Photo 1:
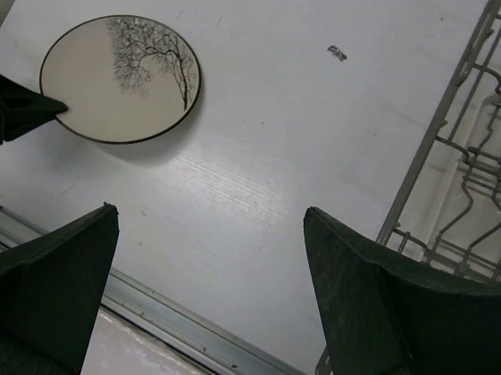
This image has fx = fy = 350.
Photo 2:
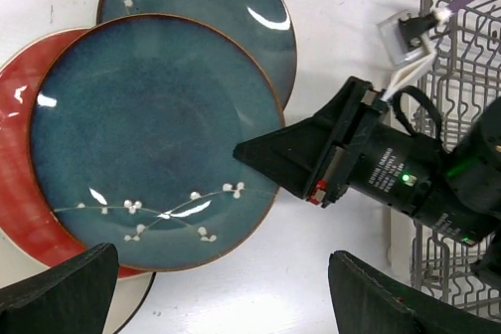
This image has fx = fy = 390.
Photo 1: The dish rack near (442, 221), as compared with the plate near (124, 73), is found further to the right in the image.
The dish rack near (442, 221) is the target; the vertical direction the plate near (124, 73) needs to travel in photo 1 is down.
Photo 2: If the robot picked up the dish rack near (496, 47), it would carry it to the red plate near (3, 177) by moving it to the left in the frame.
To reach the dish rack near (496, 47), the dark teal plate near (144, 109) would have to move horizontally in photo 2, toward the right.
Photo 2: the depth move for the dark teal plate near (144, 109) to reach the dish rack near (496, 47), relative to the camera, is farther
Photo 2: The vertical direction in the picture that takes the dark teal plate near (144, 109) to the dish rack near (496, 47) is up.
